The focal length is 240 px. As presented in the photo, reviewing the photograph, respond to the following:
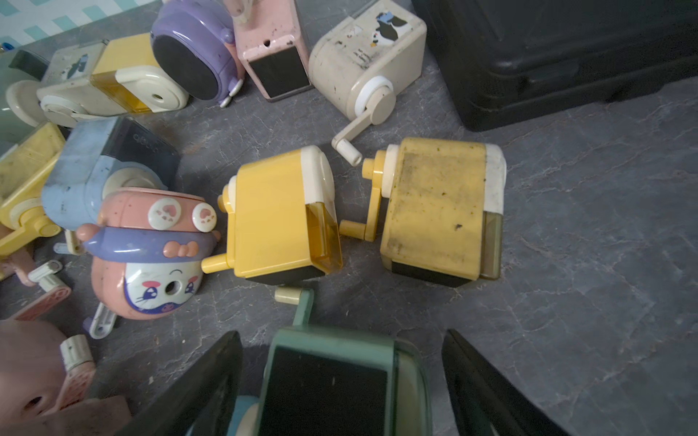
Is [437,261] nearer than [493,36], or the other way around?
[437,261]

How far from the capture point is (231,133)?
0.827ft

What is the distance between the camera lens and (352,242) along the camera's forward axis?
18.8 cm

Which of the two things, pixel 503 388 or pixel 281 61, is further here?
pixel 281 61

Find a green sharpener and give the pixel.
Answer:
[340,378]

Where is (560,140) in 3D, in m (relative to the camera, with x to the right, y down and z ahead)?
(0.162, -0.052, 0.183)

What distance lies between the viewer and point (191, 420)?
2.73 inches

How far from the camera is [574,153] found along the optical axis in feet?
0.583

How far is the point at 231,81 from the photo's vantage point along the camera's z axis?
24.0 centimetres

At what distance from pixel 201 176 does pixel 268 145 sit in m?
0.071

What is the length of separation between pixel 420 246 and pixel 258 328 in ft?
0.427

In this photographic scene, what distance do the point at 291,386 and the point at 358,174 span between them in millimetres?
151

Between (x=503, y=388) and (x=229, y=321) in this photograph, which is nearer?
(x=503, y=388)

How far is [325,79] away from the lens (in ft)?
0.669

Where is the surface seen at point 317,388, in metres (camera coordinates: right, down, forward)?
(-0.010, 0.059, 0.089)

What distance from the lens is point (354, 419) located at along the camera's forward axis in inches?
3.29

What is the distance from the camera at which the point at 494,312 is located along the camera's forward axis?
0.509ft

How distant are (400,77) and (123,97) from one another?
0.976 ft
